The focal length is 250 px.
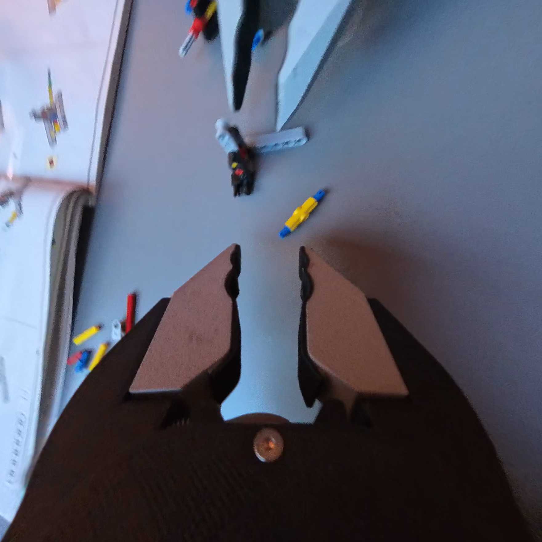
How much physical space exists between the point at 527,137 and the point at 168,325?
0.705 ft

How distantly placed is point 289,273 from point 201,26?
19.0 cm

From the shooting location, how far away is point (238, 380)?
0.079 m

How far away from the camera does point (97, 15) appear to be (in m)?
0.219

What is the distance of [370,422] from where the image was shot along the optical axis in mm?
58

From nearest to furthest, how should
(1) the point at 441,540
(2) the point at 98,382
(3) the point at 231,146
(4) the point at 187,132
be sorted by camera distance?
1. (1) the point at 441,540
2. (2) the point at 98,382
3. (3) the point at 231,146
4. (4) the point at 187,132

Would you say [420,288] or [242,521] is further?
[420,288]

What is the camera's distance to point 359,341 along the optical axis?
77 millimetres

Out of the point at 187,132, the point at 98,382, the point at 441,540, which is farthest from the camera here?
the point at 187,132

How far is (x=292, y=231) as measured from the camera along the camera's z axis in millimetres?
170

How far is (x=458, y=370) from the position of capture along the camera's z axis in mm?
141

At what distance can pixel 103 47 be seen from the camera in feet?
0.705

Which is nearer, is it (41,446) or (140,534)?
(140,534)

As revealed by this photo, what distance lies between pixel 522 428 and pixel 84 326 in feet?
0.971

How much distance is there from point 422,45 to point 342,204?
11.4 cm

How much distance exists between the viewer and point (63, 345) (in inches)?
7.85

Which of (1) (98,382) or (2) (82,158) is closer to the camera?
(1) (98,382)

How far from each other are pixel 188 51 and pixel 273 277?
17.8 cm

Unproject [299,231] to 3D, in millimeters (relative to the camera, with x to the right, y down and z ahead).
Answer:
(20, -27, 169)

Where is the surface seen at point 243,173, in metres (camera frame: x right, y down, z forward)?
(-0.018, -0.064, 0.162)

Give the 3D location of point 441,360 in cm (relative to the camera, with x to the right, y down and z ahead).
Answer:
(9.9, 5.2, 14.4)

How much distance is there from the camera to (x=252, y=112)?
0.184 m

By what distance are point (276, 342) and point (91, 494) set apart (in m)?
0.128
